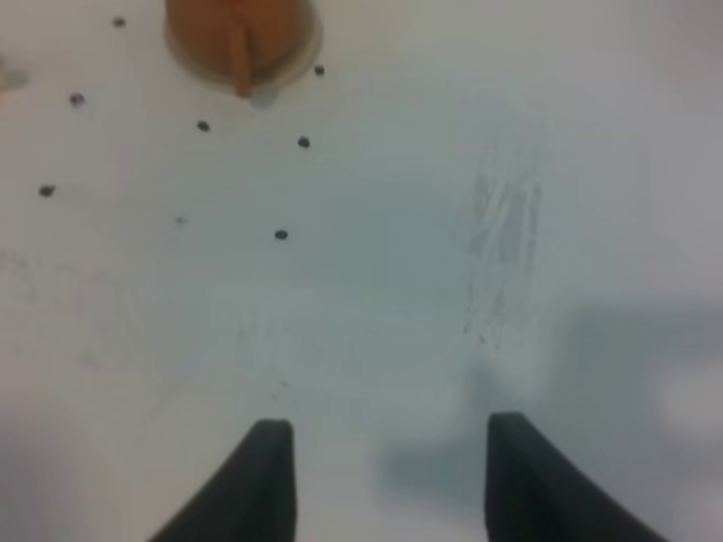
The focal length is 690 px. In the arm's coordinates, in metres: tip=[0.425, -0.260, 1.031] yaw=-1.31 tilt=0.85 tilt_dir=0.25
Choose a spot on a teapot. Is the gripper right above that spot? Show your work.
Teapot: pixel (240, 34)
Spot straight below the gripper: below the picture
Offset right in the picture ≈ -0.068 m
Offset up in the picture ≈ 0.297 m
Picture right, in the arm's axes = (cos(yaw), sin(yaw)) = (cos(-1.31), sin(-1.31)) = (0.258, -0.966)
Picture up, in the arm's axes = (-sin(yaw), cos(yaw)) = (0.966, 0.258)
Move = offset right · picture right + offset up · picture up = -0.068 · (0.258, -0.966) + 0.297 · (0.966, 0.258) = (0.269, 0.142) m
Target = tip + move = (0.425, -0.260) + (0.269, 0.142) = (0.694, -0.118) m
Distance to move = √(0.269² + 0.142²) = 0.304 m
Lined up (within 0.02 m)? 0.304 ≥ 0.02, so no
